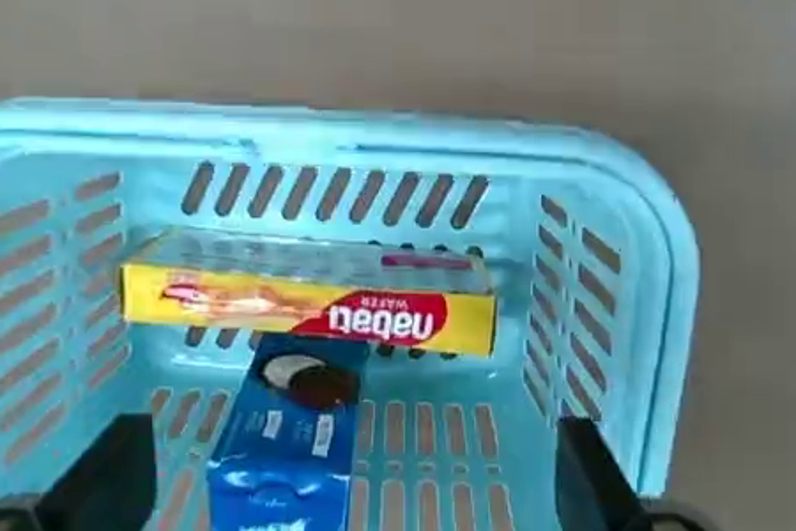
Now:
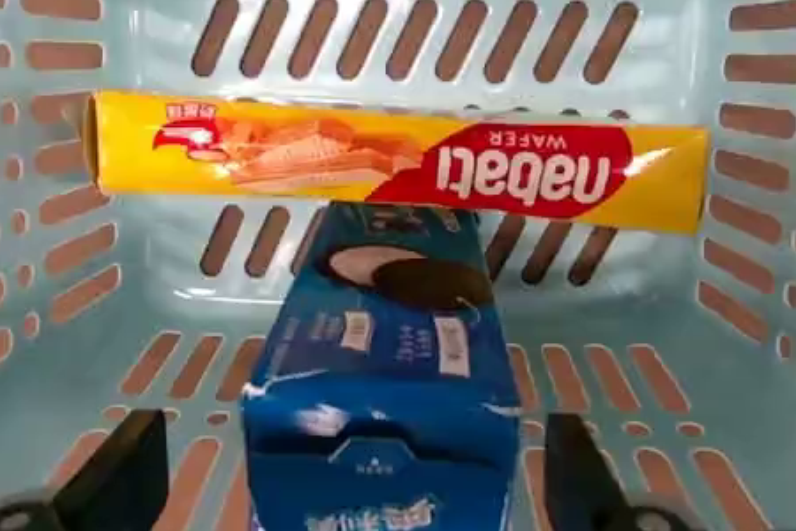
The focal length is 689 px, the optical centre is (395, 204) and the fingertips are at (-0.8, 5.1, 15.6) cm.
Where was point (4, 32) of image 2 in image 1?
[65, 220]
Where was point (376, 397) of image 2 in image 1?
[275, 469]
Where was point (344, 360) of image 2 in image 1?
[262, 445]
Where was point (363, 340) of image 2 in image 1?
[274, 431]
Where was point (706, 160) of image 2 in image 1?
[495, 311]
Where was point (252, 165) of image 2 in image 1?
[217, 312]
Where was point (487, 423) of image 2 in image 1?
[332, 483]
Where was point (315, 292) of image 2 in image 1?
[253, 392]
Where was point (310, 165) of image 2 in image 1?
[253, 313]
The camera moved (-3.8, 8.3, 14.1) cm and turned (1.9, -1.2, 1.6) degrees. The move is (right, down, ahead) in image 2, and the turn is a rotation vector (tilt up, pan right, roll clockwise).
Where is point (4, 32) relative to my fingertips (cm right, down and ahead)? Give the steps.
In image 1: (65, 220)
Lens distortion: small
With the camera's turn undone = (65, 220) rotated by (-1.9, 1.2, -1.6) degrees = (83, 252)
Parallax in y = 252 - 32 = 220 px
Pixels from centre = 252 - 204 = 48 px
Depth = (focal length * move down - pixels from centre * move ahead) / parallax = (689 * 8.3 - 48 * 14.1) / 220 = (5718.7 - 676.8) / 220 = 5041.9 / 220 = 22.9 cm
Right of the camera: about -13.2 cm
Down from the camera: about -5.8 cm
Offset = (right, down, depth) - fingertips = (-13.2, -5.8, 22.9) - (-0.8, 5.1, 15.6) = (-12.4, -10.9, 7.3) cm
Between the fingers? no
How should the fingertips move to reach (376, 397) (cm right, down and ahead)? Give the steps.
In image 1: (275, 469)
Lens distortion: small
With the camera's turn undone = (275, 469) rotated by (-1.9, 1.2, -1.6) degrees = (296, 498)
Parallax in y = 498 - 397 = 101 px
Pixels from centre = 498 - 204 = 294 px
Depth = (focal length * move down - pixels from centre * move ahead) / parallax = (689 * 8.3 - 294 * 14.1) / 101 = (5718.7 - 4145.4) / 101 = 1573.3 / 101 = 15.6 cm
Right of the camera = (x - centre x) * depth / focal length = (376 - 395) * 15.6 / 689 = -0.4 cm
Down from the camera = (y - centre y) * depth / focal length = (397 - 204) * 15.6 / 689 = 4.4 cm
Offset = (right, down, depth) - fingertips = (-0.4, 4.4, 15.6) - (-0.8, 5.1, 15.6) = (0.4, -0.7, 0.0) cm
Between the fingers? yes
